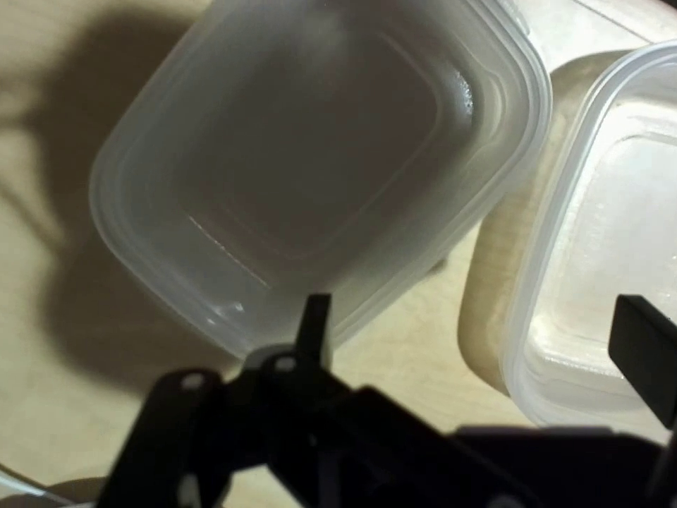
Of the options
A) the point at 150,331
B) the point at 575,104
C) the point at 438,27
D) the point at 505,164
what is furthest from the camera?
the point at 150,331

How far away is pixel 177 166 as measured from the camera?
31.2cm

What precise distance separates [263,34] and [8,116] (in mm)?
168

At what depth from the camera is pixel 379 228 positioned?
317mm

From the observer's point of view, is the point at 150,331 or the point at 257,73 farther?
the point at 150,331

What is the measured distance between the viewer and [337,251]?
323 mm

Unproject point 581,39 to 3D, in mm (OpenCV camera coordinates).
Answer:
(136, -121, 283)

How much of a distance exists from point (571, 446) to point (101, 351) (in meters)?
0.335

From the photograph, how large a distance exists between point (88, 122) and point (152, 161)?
6.2 centimetres

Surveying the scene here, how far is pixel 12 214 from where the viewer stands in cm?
33.8

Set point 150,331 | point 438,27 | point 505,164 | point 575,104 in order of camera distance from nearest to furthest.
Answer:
point 505,164
point 438,27
point 575,104
point 150,331

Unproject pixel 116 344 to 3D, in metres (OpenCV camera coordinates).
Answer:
(-0.147, 0.060, 0.355)

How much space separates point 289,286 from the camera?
330 mm

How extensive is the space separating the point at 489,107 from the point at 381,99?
6.1 cm

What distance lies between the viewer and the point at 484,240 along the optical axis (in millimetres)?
319

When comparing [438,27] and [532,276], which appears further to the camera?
[532,276]

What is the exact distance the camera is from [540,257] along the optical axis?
11.76 inches

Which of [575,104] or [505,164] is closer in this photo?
[505,164]

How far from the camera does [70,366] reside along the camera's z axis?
361 millimetres

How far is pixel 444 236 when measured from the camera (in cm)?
26.3

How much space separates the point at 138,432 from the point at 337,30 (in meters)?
0.250

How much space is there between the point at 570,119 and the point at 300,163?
0.530 feet

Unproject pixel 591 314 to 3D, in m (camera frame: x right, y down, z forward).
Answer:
(0.164, 0.039, 0.325)
